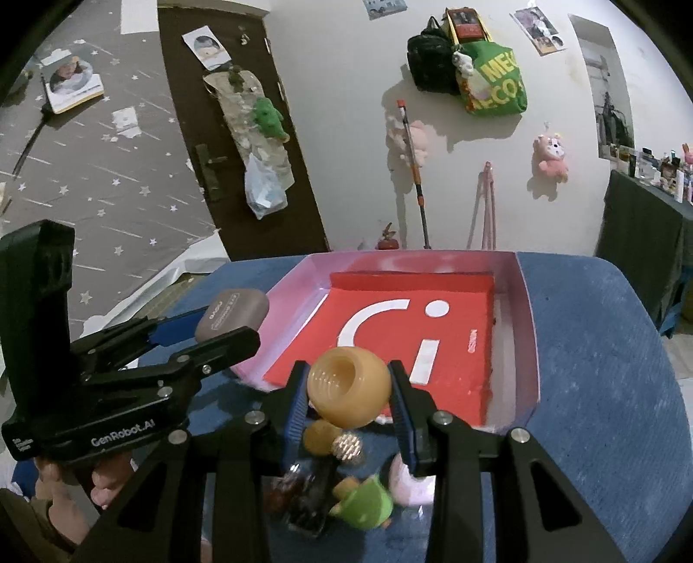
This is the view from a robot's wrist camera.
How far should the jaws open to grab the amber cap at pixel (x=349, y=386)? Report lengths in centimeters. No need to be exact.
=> 3 cm
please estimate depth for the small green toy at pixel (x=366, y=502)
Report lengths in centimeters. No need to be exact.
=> 15 cm
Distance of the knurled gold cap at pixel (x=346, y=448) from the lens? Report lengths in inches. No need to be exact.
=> 8 in
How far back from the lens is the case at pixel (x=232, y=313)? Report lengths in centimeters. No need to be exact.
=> 16 cm
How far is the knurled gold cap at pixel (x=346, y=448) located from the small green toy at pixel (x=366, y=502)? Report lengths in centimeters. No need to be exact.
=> 5 cm
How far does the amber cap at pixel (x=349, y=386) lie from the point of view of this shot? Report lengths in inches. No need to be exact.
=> 4 in
